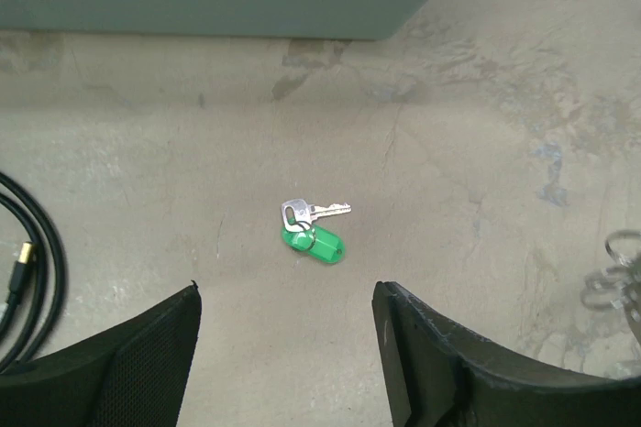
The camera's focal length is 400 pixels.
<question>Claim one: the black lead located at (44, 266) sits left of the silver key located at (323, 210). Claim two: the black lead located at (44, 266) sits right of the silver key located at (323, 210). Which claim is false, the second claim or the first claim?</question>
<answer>The second claim</answer>
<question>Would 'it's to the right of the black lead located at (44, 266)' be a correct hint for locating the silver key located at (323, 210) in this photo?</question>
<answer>Yes</answer>
